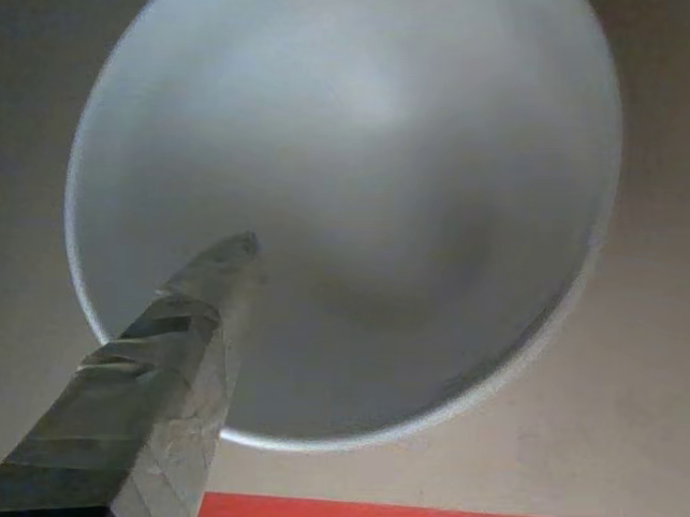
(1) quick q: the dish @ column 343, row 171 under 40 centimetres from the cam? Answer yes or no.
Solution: yes
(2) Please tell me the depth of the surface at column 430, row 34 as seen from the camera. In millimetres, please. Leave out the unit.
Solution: 175
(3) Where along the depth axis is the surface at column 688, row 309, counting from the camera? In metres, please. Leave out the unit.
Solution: 0.162
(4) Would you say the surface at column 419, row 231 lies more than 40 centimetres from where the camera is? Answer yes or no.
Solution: no
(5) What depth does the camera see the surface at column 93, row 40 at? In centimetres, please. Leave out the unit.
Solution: 25.7
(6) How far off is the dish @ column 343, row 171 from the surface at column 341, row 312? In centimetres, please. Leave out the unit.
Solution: 4.0
